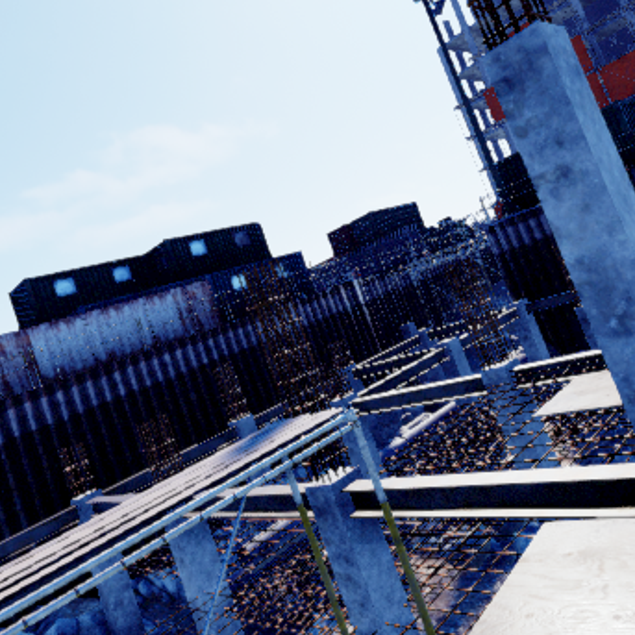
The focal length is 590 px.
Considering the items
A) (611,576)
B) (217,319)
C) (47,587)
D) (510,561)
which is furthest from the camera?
(217,319)

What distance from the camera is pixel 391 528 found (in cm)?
669

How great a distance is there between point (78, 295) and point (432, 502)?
25.5 m

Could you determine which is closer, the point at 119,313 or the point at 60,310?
the point at 119,313

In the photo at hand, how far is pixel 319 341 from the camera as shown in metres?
28.4

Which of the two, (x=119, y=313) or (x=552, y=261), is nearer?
(x=552, y=261)

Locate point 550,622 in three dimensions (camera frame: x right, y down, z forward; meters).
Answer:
(1.53, 1.94, 4.08)

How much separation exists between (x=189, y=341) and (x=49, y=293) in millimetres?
8784

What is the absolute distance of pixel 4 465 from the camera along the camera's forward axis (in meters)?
19.5

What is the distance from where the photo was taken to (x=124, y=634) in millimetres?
16276

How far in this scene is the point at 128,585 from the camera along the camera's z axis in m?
16.5

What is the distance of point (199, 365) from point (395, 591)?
16.6 meters

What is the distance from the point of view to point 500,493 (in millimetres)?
6875

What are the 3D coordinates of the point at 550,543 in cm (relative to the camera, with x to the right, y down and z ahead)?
(191, 179, 501)

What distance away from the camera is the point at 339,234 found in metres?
49.7

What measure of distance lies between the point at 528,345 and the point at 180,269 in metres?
17.2

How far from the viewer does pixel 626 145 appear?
20909mm

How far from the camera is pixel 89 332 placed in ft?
72.6

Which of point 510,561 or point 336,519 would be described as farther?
point 510,561

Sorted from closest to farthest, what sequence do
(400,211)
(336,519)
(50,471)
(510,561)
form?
(336,519), (510,561), (50,471), (400,211)

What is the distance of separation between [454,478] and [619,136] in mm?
18160

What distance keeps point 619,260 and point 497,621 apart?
2.94m

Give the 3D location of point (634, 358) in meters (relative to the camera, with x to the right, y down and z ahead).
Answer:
(2.76, 0.33, 5.08)
